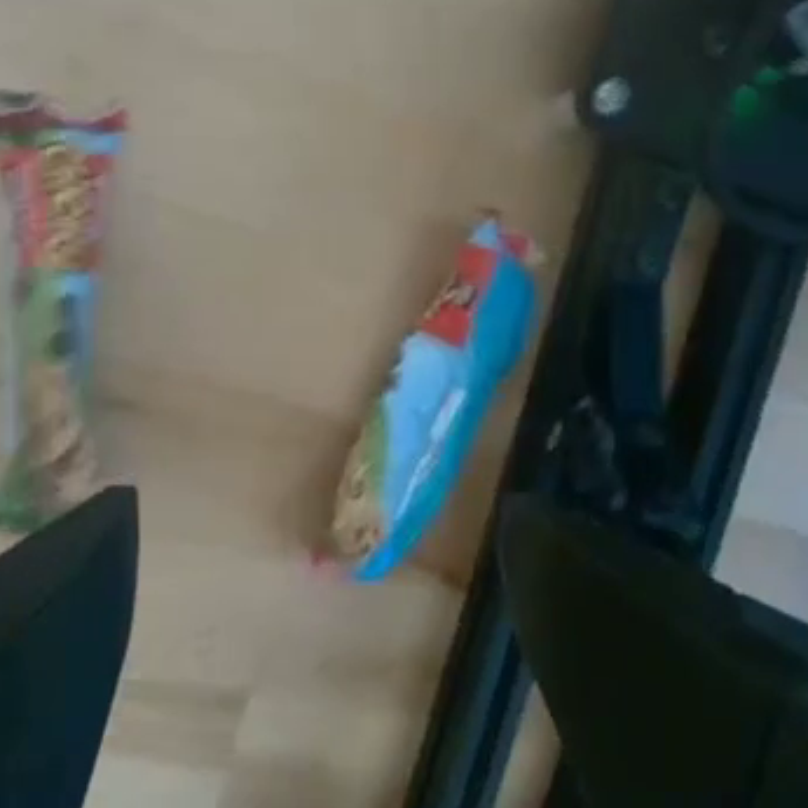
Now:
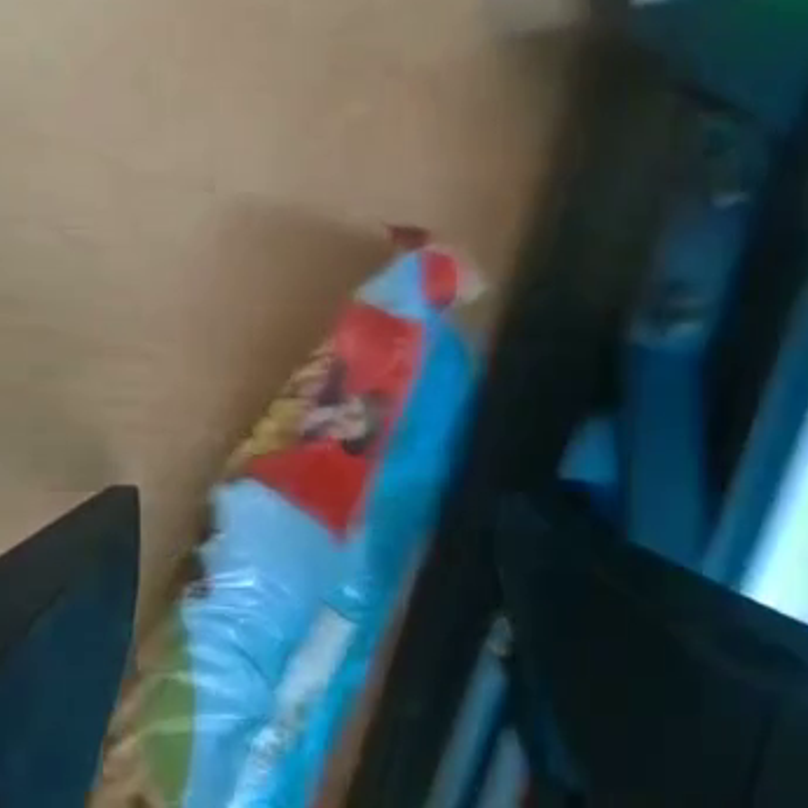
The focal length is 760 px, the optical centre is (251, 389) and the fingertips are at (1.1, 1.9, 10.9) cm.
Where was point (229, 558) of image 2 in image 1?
[406, 370]
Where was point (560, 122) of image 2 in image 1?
[589, 181]
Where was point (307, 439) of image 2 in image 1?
[444, 306]
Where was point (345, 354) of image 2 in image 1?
[461, 267]
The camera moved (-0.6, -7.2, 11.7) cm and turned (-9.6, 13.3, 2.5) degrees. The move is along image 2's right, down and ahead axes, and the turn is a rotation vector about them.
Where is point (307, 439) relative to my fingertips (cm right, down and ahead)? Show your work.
In image 1: (444, 306)
Lens distortion: small
Without the rotation = (444, 306) rotated by (9.6, -13.3, -2.5) degrees = (260, 173)
Disparity in y = 173 - 439 = -266 px
Pixels from centre = 173 - 389 = -216 px
Depth = (focal length * move down - pixels from centre * move ahead) / disparity = (760 * (-7.2) - (-216) * 11.7) / (-266) = (-5472 - (-2527.2)) / (-266) = -2944.8 / (-266) = 11.1 cm
Right of the camera = (x - centre x) * depth / focal length = (307 - 251) * 11.1 / 760 = 0.8 cm
Down from the camera = (y - centre y) * depth / focal length = (439 - 389) * 11.1 / 760 = 0.7 cm
From the fingertips = (right, down, depth) - fingertips = (0.8, 0.7, 11.1) - (1.1, 1.9, 10.9) = (-0.3, -1.2, 0.2) cm
Would the fingertips close on that exact spot? maybe
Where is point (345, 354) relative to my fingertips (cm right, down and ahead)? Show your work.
In image 1: (461, 267)
Lens distortion: small
Without the rotation = (461, 267) rotated by (9.6, -13.3, -2.5) degrees = (276, 132)
Disparity in y = 132 - 354 = -222 px
Pixels from centre = 132 - 389 = -257 px
Depth = (focal length * move down - pixels from centre * move ahead) / disparity = (760 * (-7.2) - (-257) * 11.7) / (-222) = (-5472 - (-3006.9)) / (-222) = -2465.1 / (-222) = 11.1 cm
Right of the camera = (x - centre x) * depth / focal length = (345 - 251) * 11.1 / 760 = 1.4 cm
Down from the camera = (y - centre y) * depth / focal length = (354 - 389) * 11.1 / 760 = -0.5 cm
From the fingertips = (right, down, depth) - fingertips = (1.4, -0.5, 11.1) - (1.1, 1.9, 10.9) = (0.3, -2.4, 0.2) cm
Would the fingertips close on that exact spot? no
